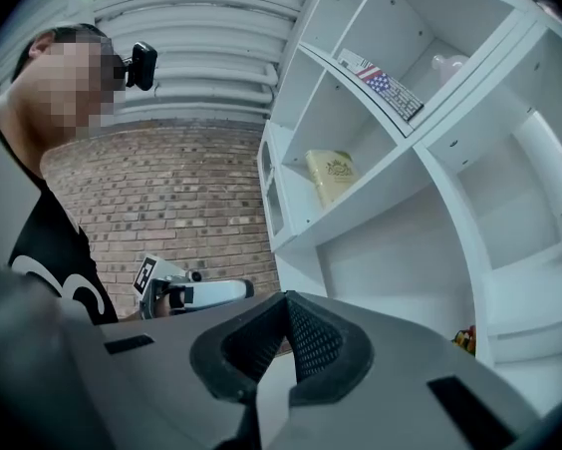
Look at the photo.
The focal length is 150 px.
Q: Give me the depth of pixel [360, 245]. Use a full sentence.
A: Pixel [360, 245] lies at roughly 0.578 metres from the camera.
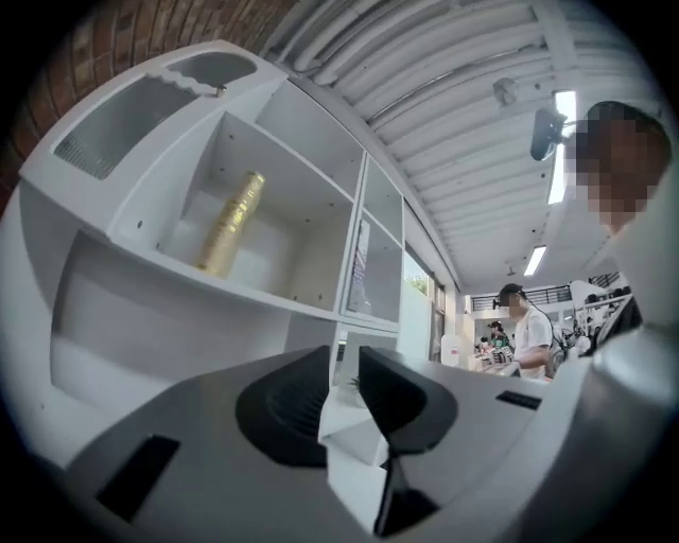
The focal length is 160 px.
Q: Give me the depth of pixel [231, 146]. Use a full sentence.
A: Pixel [231, 146] lies at roughly 0.282 metres from the camera.
